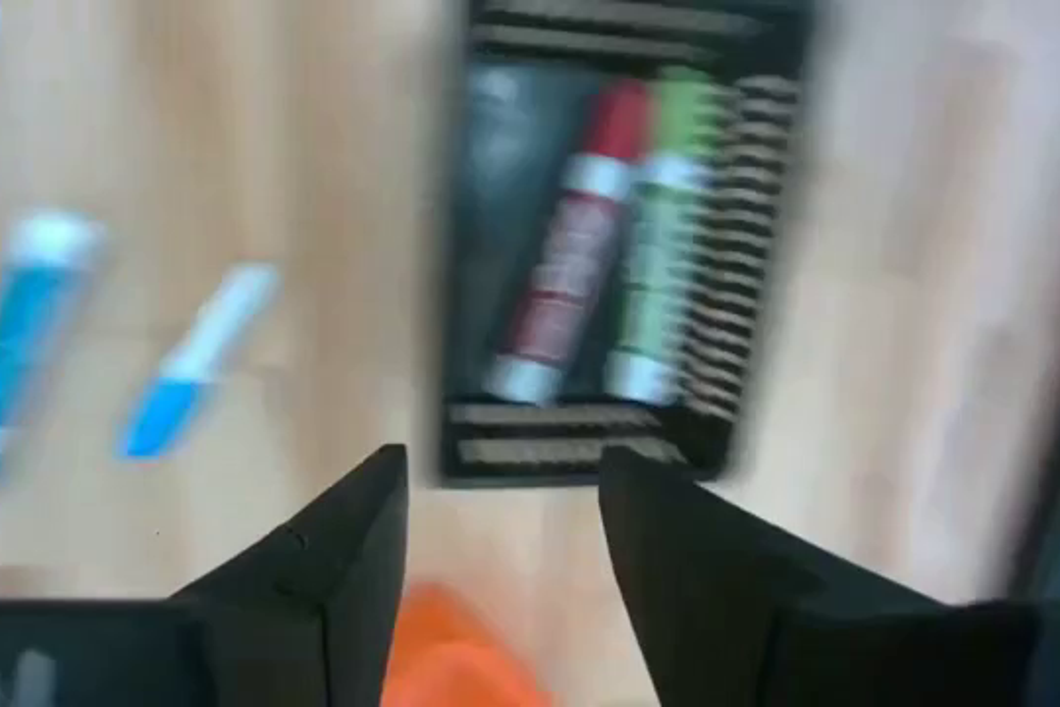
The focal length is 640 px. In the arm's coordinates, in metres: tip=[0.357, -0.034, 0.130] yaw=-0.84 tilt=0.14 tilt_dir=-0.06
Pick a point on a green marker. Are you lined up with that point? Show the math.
Green marker: at (658, 224)
Spot straight below the gripper: (434, 309)
Offset right in the picture ≈ 0.080 m
Offset up in the picture ≈ 0.033 m
Picture right, in the arm's axes = (cos(yaw), sin(yaw)) = (cos(-0.84), sin(-0.84)) = (0.667, -0.745)
Picture up, in the arm's axes = (-sin(yaw), cos(yaw)) = (0.745, 0.667)
Move = offset right × picture right + offset up × picture up = 0.080 × (0.667, -0.745) + 0.033 × (0.745, 0.667) = (0.078, -0.038) m
Target = tip + move = (0.357, -0.034) + (0.078, -0.038) = (0.435, -0.072) m
Length of the move = √(0.078² + (-0.038)²) = 0.087 m
Lined up (within 0.02 m)? 0.087 ≥ 0.02, so no
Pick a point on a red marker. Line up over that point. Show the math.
Red marker: at (570, 234)
Spot straight below the gripper: (434, 309)
Offset right in the picture ≈ 0.047 m
Offset up in the picture ≈ 0.029 m
Picture right, in the arm's axes = (cos(yaw), sin(yaw)) = (cos(-0.84), sin(-0.84)) = (0.667, -0.745)
Picture up, in the arm's axes = (-sin(yaw), cos(yaw)) = (0.745, 0.667)
Move = offset right × picture right + offset up × picture up = 0.047 × (0.667, -0.745) + 0.029 × (0.745, 0.667) = (0.053, -0.016) m
Target = tip + move = (0.357, -0.034) + (0.053, -0.016) = (0.410, -0.050) m
Length of the move = √(0.053² + (-0.016)²) = 0.055 m
Lined up before the move (within 0.02 m)? 0.055 ≥ 0.02, so no
